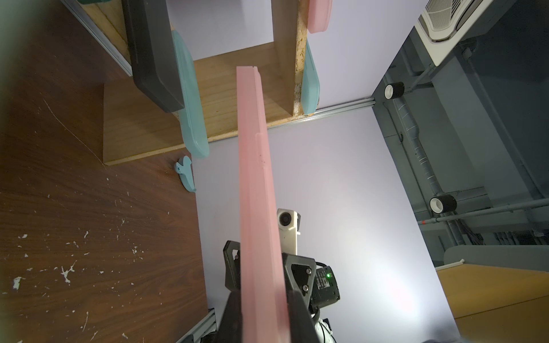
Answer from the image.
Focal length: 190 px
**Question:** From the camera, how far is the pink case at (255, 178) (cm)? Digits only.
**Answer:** 10.5

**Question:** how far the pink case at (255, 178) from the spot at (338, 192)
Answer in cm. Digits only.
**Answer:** 81.3

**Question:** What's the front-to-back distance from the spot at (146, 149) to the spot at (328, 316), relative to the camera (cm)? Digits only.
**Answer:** 32.9

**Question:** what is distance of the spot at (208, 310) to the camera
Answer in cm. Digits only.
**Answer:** 75.6

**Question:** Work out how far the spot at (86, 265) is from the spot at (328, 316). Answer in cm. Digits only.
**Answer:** 75.4

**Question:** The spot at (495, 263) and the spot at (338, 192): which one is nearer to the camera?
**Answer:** spot at (338, 192)

